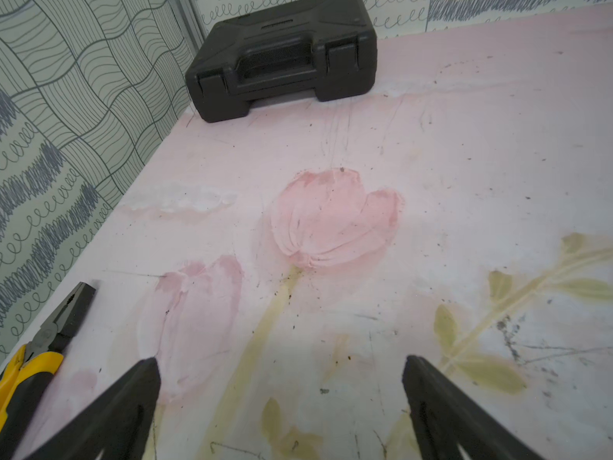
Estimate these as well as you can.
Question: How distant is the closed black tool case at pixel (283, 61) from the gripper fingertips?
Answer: about 341 millimetres

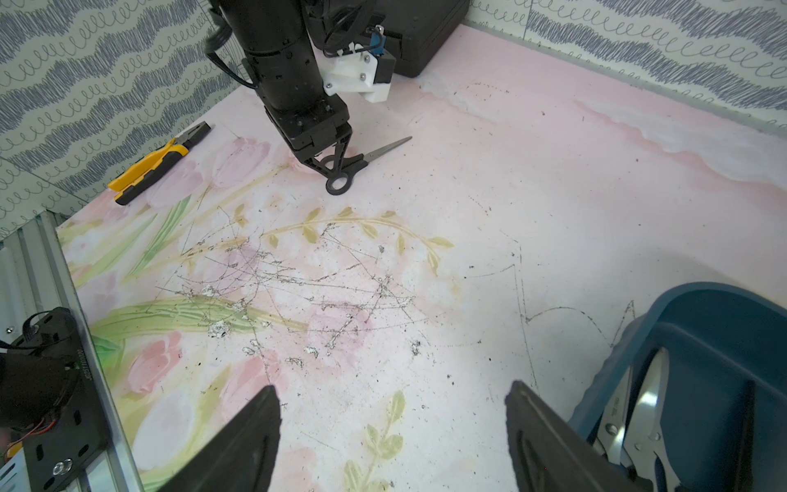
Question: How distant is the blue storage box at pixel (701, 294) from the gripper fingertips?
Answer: about 264 millimetres

